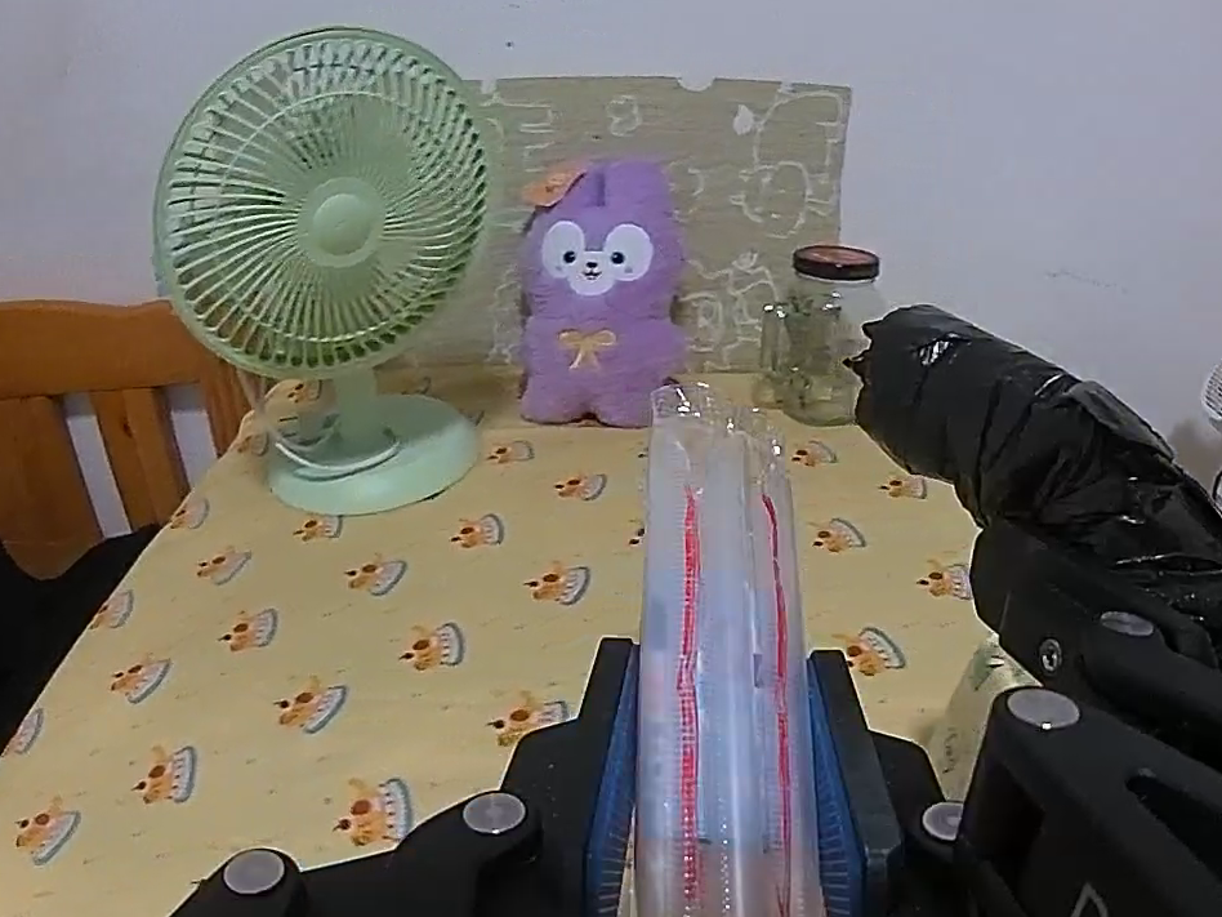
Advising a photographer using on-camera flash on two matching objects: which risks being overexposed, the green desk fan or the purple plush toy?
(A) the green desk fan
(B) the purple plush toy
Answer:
(A)
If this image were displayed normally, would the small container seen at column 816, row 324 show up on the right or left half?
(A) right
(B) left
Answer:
(A)
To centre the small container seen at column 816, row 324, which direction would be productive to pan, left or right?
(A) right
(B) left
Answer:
(A)
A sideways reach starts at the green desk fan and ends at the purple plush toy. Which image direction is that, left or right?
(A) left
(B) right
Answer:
(B)
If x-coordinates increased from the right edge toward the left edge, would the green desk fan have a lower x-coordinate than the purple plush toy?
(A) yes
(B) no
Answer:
(B)
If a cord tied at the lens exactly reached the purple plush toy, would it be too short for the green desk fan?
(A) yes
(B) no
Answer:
(B)
